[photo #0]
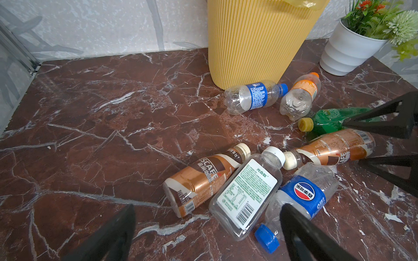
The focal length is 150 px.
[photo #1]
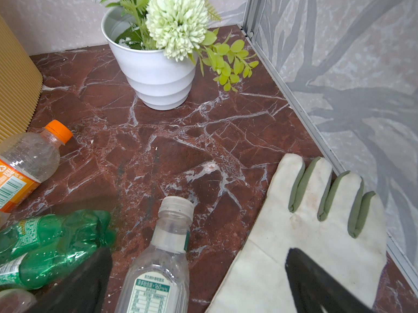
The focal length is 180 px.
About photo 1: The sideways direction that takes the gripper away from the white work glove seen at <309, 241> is left.
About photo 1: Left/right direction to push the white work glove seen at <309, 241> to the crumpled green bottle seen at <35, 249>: left.
